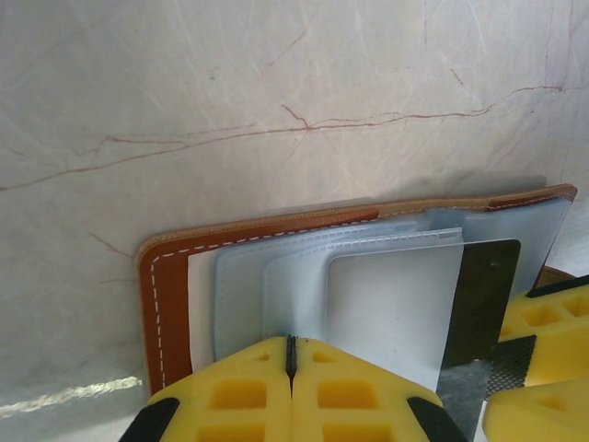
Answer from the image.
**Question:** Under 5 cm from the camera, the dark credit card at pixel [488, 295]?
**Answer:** No

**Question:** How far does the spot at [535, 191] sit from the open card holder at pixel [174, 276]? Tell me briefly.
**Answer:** About 12.7 cm apart.

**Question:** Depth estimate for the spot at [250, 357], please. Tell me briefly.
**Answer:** 7.7 cm or so.

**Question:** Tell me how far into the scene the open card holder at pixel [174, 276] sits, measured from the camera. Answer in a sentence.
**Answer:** It's 7.2 cm away.

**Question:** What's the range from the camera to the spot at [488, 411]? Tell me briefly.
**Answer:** Looks like 9.8 cm.

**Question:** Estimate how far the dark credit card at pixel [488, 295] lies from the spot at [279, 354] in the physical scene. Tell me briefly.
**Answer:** Close to 6.5 cm.

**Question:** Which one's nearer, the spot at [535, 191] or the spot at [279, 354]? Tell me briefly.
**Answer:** The spot at [279, 354], by the look of it.

